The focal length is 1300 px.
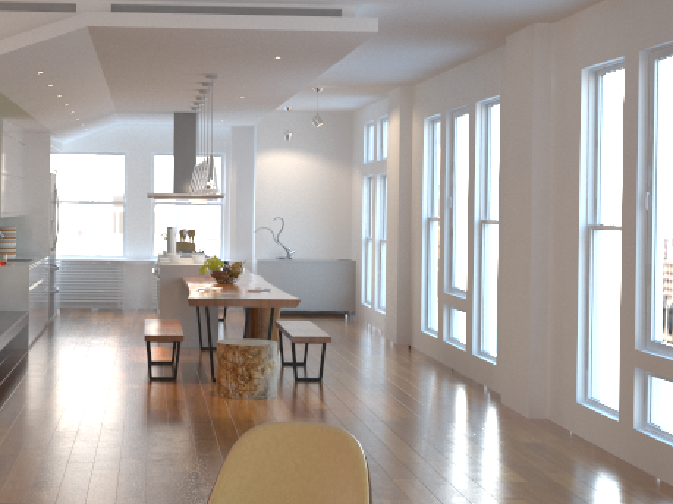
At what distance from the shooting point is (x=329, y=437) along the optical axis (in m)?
4.15

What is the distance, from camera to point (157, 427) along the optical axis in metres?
8.33

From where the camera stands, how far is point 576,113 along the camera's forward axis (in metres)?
8.52

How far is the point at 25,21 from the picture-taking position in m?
7.92

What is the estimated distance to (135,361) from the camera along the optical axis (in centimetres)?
1179

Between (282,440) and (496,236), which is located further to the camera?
(496,236)

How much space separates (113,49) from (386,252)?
19.6 feet

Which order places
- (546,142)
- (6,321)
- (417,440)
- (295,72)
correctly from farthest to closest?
1. (6,321)
2. (295,72)
3. (546,142)
4. (417,440)

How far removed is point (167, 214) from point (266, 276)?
1840mm

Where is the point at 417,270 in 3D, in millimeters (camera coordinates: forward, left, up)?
(13396, -811, -184)

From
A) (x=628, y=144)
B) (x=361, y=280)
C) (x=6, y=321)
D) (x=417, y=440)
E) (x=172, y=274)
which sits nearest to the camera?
(x=628, y=144)

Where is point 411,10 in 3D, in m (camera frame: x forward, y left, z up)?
(8.45, -0.48, 1.56)

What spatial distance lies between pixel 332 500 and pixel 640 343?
12.8 ft

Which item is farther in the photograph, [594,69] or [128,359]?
[128,359]

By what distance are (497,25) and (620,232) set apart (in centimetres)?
194

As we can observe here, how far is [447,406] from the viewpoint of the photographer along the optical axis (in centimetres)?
956

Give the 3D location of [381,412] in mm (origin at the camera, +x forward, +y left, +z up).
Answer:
(9200, -310, -1120)

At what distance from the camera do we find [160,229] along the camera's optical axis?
17894 millimetres

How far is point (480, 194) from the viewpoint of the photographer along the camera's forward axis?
11105 mm

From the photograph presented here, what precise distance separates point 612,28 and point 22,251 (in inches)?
353

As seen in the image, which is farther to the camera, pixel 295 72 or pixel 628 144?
pixel 295 72

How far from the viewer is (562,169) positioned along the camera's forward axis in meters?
8.81

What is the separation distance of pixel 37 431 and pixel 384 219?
27.0ft
